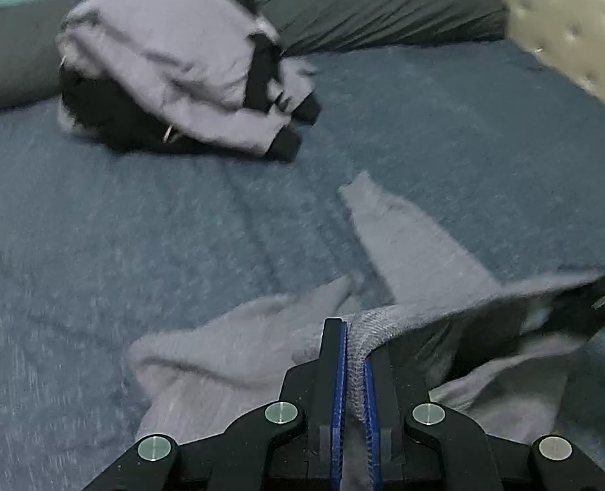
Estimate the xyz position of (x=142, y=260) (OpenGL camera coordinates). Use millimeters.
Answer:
(-204, -21, -493)

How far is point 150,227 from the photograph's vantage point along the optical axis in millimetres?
532

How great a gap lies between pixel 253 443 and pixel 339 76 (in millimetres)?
895

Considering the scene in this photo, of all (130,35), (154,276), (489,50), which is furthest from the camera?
(489,50)

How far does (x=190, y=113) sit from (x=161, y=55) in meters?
0.11

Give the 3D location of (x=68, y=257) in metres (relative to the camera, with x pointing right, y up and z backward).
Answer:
(-0.312, -0.020, -0.483)

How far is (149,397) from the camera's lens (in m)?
0.38

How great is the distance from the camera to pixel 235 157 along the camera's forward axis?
64.4cm

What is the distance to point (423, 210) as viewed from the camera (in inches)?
23.01

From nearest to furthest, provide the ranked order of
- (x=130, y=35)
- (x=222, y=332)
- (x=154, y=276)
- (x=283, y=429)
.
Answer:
(x=283, y=429) → (x=222, y=332) → (x=154, y=276) → (x=130, y=35)

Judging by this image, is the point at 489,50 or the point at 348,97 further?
the point at 489,50

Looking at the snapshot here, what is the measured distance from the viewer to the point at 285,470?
6.6 centimetres

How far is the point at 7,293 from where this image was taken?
43.4 cm

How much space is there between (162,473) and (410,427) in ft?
0.15

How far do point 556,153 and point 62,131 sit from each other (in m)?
0.97

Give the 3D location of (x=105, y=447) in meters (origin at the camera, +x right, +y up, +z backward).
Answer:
(-0.197, -0.198, -0.335)

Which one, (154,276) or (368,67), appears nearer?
(154,276)

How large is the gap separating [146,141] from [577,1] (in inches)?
43.17

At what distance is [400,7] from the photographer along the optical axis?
0.91 meters

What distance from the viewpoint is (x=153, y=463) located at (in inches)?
2.45

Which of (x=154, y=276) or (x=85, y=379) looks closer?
(x=85, y=379)

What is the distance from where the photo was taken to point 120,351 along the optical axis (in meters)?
0.41

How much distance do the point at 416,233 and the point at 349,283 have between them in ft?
0.43
